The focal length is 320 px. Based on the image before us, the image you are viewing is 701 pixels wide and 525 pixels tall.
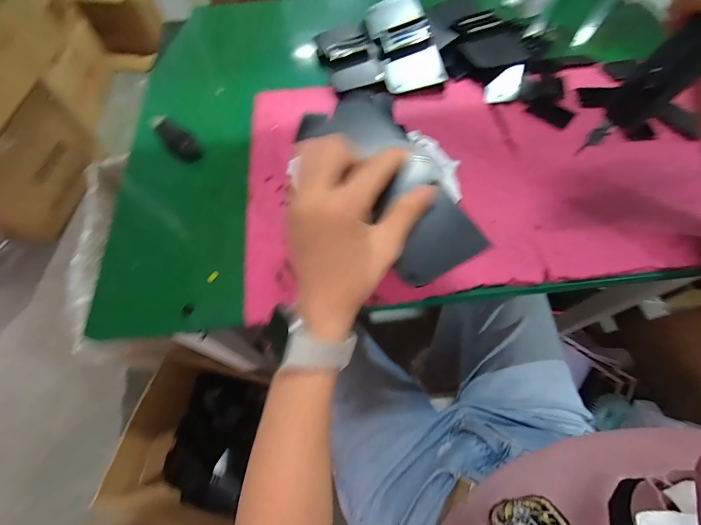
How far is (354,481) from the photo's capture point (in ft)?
1.39

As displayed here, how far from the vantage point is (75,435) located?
0.92 m

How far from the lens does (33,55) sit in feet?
3.85

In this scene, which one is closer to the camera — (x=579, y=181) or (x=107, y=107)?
(x=579, y=181)

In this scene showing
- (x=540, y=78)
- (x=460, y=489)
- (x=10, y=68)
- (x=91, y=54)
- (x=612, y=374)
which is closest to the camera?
(x=460, y=489)

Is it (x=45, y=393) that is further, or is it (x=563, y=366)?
(x=45, y=393)

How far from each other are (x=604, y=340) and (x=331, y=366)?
108.2 centimetres

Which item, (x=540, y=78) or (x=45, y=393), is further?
(x=45, y=393)

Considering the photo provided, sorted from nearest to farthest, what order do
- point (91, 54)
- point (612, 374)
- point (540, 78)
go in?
point (540, 78), point (612, 374), point (91, 54)

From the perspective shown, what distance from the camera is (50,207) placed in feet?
4.01

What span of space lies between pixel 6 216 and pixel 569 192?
1679mm

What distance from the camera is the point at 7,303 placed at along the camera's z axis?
107.9 centimetres

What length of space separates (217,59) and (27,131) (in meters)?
1.07

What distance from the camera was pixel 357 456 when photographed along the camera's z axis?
449 millimetres

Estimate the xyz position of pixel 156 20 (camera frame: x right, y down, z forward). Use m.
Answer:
(-1.034, -1.293, 1.692)

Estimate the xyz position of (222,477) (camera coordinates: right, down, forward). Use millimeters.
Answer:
(-332, 560, 812)

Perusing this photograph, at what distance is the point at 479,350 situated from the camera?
1.823ft

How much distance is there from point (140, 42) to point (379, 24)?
1.90 m

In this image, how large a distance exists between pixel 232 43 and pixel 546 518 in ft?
2.58

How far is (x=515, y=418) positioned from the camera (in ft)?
1.43

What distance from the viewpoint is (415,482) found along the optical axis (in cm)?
38.5

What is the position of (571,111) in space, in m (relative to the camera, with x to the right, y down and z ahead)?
(0.280, -0.191, 0.409)

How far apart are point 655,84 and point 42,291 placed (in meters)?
1.60
